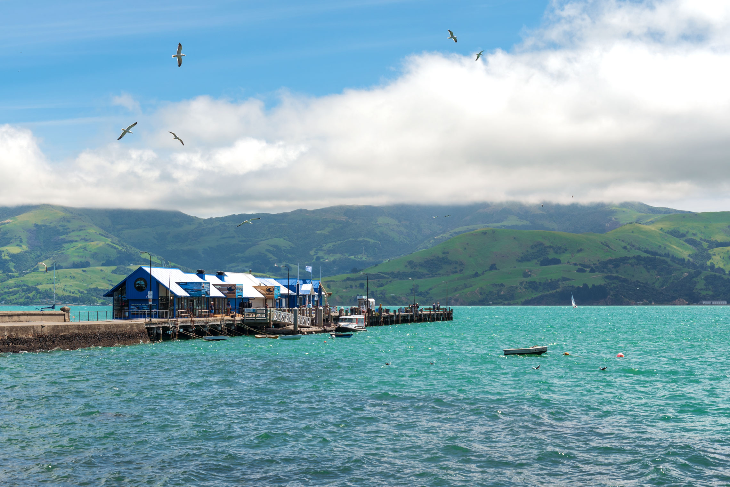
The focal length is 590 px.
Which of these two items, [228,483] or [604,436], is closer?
[228,483]

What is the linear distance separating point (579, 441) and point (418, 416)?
9158 mm

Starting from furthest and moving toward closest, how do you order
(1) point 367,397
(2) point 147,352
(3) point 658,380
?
1. (2) point 147,352
2. (3) point 658,380
3. (1) point 367,397

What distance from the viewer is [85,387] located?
138 ft

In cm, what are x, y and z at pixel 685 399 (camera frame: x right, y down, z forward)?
(2166, 1059, 3991)

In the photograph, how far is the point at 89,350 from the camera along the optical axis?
66938 mm

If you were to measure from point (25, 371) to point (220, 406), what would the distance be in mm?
24044

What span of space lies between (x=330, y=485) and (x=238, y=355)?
46242 mm

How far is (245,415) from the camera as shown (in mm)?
34000

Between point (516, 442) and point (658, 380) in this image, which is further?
point (658, 380)

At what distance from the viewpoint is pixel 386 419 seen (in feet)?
108

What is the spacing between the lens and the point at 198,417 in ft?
110

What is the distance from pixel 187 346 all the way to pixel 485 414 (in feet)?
168

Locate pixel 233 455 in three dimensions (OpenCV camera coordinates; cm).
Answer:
(-580, 937, 2600)

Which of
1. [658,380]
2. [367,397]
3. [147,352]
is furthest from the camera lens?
[147,352]

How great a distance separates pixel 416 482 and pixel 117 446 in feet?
46.3

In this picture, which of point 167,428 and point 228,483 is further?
point 167,428

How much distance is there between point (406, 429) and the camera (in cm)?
3052

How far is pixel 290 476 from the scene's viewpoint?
23234 mm

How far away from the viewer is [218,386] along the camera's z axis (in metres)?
43.9

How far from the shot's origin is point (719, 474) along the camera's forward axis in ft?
76.8

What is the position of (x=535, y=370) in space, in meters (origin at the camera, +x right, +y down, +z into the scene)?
(16.08, 12.00, 55.72)

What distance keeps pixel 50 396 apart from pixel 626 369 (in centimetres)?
4941
